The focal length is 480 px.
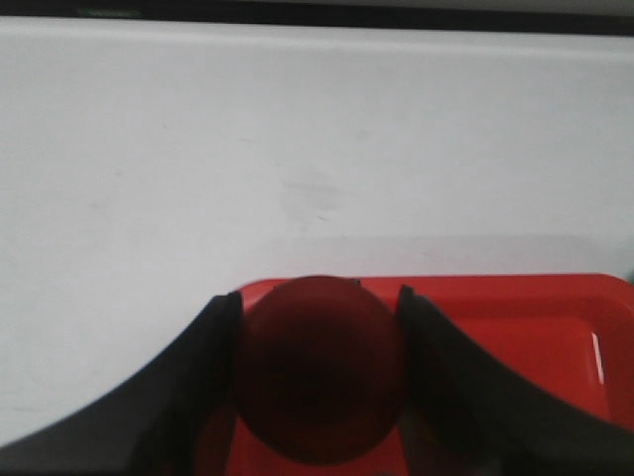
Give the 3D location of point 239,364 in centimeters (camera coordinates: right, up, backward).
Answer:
(-1.7, -3.1, -10.3)

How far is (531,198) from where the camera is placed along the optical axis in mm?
345

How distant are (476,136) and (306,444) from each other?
11.87 inches

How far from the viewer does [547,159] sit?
35.6cm

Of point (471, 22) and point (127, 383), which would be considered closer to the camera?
point (127, 383)

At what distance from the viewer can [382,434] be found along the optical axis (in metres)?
0.101

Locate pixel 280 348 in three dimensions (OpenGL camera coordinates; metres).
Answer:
(-0.008, -0.027, -0.101)

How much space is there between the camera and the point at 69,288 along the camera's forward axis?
29.7 centimetres

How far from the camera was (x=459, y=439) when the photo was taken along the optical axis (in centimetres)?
7.8

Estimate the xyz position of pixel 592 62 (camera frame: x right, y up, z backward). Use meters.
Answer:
(0.215, 0.120, -0.384)

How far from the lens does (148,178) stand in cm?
32.1

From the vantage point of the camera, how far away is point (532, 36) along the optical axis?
385mm

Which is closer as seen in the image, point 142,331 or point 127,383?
point 127,383

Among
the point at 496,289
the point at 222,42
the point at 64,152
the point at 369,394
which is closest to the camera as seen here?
the point at 369,394

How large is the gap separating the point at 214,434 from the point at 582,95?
381 mm

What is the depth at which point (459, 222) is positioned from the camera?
333 mm

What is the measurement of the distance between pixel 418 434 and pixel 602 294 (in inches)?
9.65

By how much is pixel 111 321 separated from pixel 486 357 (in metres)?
0.260

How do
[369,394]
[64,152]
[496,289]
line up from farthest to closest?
[64,152] > [496,289] > [369,394]

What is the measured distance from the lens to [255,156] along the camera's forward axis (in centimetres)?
33.4

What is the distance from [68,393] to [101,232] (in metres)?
0.095

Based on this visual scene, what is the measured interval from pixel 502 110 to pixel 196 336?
33.0cm
